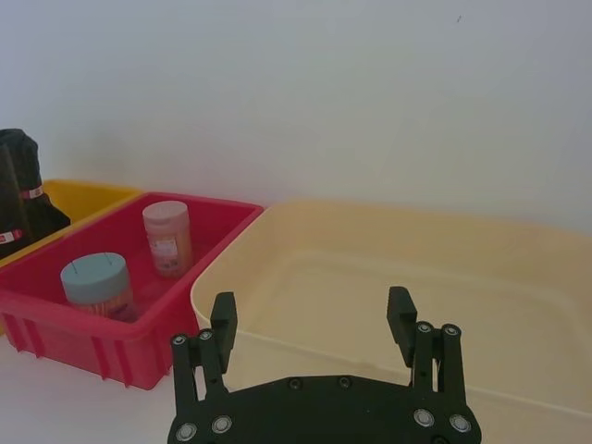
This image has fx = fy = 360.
(1) What's farther from the viewpoint: the spot at (x=247, y=181) or the spot at (x=479, y=138)? Format: JSON
Solution: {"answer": "spot at (x=247, y=181)"}
(2) Say the depth of the spot at (x=62, y=414). In cm, please. Format: JSON
Solution: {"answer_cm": 28.2}
(3) How much distance separates the camera from the spot at (x=14, y=95), in cm? Format: JSON
Solution: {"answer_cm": 53.8}
(4) Figure out whether the spot at (x=376, y=294) or the spot at (x=45, y=318) is nearer the camera. Format: JSON
Solution: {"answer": "spot at (x=45, y=318)"}
(5) How far is the spot at (x=252, y=37) from where the picture was taken, in cm? Format: JSON
Solution: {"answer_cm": 41.1}
(6) Distance of the spot at (x=247, y=181) relative to the spot at (x=479, y=138), in cm? Format: JSON
Solution: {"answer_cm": 28.7}
(7) How long would a straight line from the spot at (x=252, y=37) to the spot at (x=62, y=414) be, in cm? Format: JSON
Solution: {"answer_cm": 40.7}
